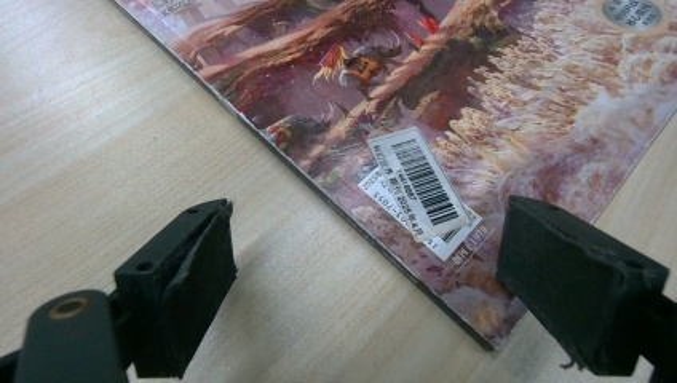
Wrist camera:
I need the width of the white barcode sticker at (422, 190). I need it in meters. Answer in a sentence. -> A grasp on the white barcode sticker at (422, 190) requires a jaw opening of about 0.02 m.
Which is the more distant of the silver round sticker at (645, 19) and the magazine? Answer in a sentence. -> Between the silver round sticker at (645, 19) and the magazine, the one lying at greater depth is the silver round sticker.
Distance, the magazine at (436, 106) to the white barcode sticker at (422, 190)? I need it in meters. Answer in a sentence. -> A string stretched from the magazine at (436, 106) to the white barcode sticker at (422, 190) would measure 0.04 m.
